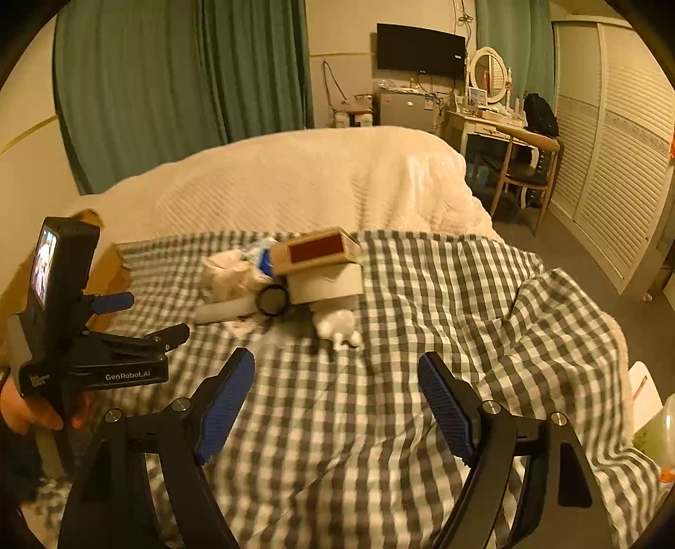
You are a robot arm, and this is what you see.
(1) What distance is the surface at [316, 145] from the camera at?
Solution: Approximately 50.1 cm
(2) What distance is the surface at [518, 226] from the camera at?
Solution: Approximately 157.4 cm
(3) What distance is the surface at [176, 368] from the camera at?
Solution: Approximately 23.6 cm
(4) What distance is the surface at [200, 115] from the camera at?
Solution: Approximately 161.6 cm
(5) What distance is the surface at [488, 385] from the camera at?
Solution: Approximately 17.2 cm
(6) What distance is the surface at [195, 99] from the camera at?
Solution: Approximately 149.5 cm
